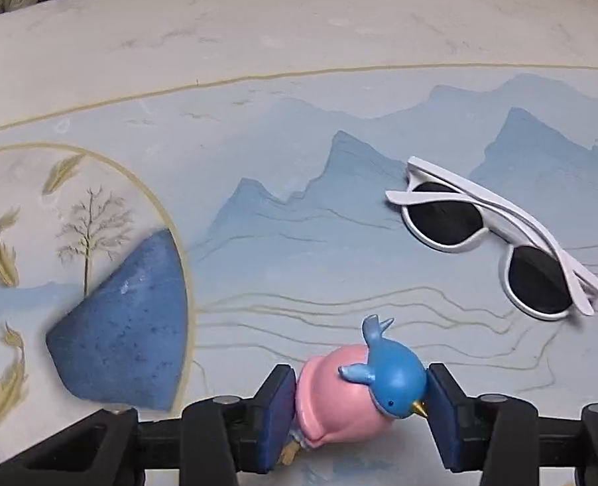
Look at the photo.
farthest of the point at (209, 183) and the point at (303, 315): point at (209, 183)
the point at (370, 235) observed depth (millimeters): 256
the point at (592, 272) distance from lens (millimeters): 249
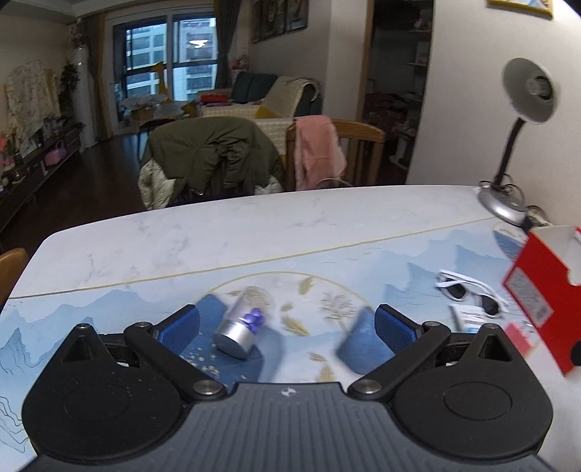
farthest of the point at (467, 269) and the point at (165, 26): point at (165, 26)
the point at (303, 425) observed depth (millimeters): 47
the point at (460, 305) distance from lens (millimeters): 313
